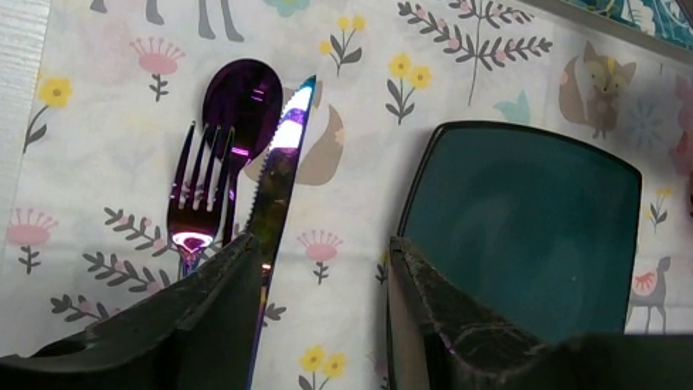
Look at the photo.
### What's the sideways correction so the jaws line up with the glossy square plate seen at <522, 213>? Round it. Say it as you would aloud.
Right eleven centimetres.

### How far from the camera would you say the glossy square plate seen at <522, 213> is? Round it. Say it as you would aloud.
Thirty-four centimetres.

